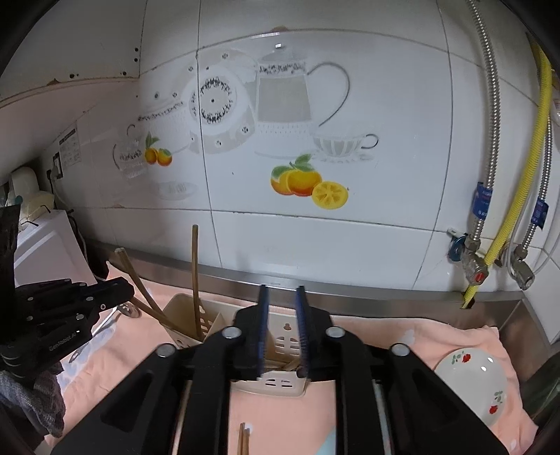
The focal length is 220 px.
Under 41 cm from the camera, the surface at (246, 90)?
yep
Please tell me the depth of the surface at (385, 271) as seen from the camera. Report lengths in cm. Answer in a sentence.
The camera is 30 cm from the surface at (385, 271).
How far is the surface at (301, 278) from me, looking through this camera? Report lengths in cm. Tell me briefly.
Estimated at 34 cm.
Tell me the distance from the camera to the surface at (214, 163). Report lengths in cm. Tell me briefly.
28 cm, roughly.
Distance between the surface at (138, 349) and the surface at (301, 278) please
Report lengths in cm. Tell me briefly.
Looks like 35 cm.
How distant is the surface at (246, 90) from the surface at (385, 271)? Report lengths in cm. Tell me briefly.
Around 32 cm.
